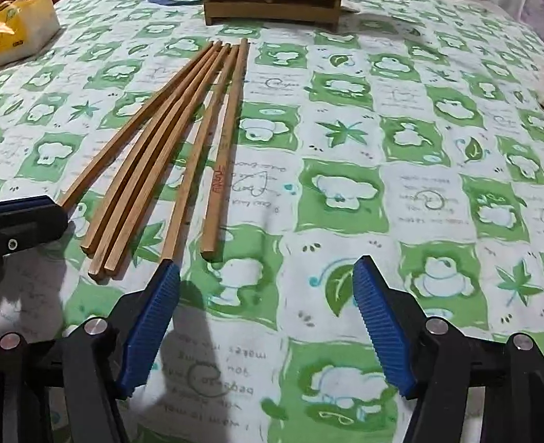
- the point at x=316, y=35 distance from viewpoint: 26 centimetres
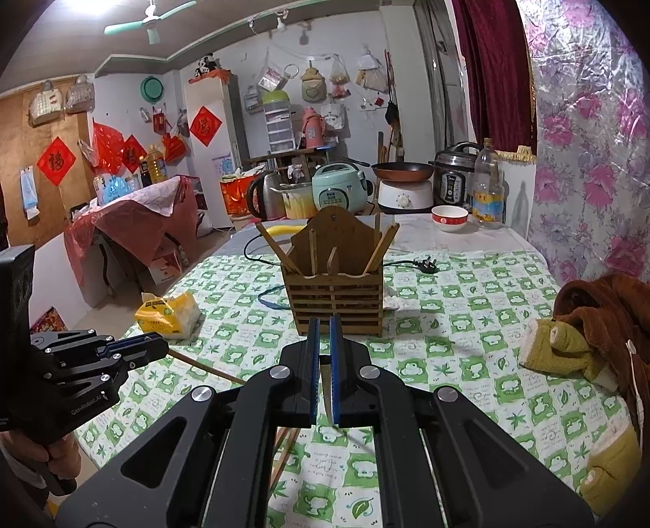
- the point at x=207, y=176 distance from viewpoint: 238 centimetres
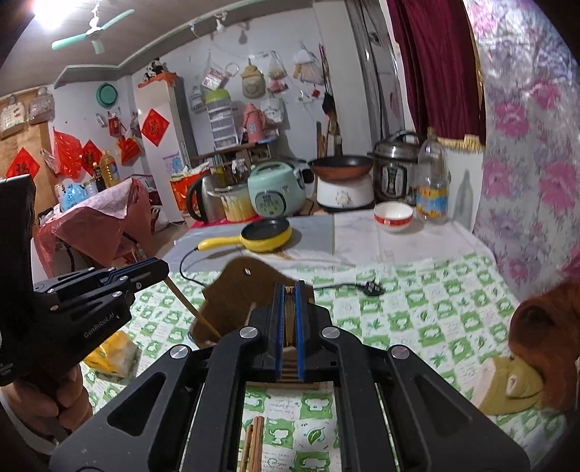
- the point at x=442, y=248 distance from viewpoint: 47 centimetres
